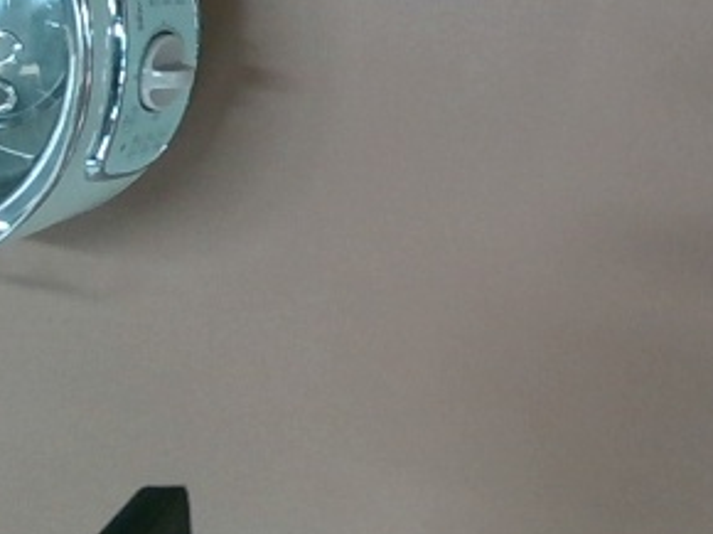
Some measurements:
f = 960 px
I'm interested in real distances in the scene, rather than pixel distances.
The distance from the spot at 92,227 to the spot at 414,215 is 20.5cm.
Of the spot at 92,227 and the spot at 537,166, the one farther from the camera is the spot at 92,227.
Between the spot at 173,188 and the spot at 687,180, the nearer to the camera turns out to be the spot at 687,180.
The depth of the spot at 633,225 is 54.3cm.
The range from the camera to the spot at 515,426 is 60.4cm.
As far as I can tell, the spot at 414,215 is 57.6cm from the camera.
